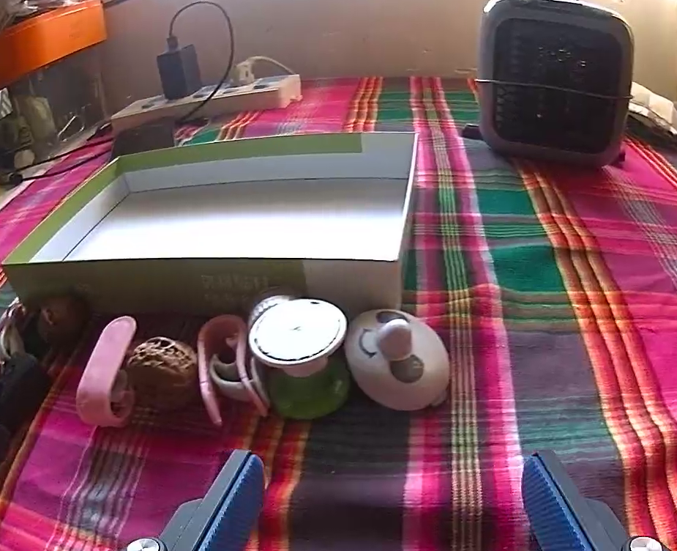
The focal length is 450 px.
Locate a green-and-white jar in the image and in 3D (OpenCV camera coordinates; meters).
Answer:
(301, 357), at (-0.012, 0.026, 0.145)

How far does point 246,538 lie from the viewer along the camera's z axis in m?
0.093

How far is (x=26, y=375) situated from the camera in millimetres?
182

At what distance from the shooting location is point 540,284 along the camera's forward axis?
0.687 ft

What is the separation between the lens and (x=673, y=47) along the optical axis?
48.0 centimetres

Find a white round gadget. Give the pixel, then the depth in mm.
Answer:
(400, 360), 157 mm

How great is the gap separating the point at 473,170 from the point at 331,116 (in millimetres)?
193

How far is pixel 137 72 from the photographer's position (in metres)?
0.649

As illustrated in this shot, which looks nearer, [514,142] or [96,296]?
[96,296]

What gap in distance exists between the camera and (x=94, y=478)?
14.8 centimetres

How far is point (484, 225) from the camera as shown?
10.12 inches

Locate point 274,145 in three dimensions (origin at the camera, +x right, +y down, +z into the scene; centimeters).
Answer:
(-4.6, -9.2, 30.9)

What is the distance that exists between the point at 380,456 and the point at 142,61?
73.5 cm

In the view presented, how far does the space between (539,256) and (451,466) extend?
0.445ft

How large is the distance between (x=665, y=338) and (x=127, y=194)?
0.393 metres

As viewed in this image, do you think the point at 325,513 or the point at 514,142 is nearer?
the point at 325,513

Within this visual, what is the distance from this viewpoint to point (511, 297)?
20.2cm

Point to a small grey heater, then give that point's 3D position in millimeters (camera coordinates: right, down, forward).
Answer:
[558, 78], at (153, -150, 280)

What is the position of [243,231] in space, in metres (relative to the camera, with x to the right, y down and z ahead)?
(-0.059, -0.028, 0.275)

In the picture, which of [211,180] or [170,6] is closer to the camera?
[211,180]
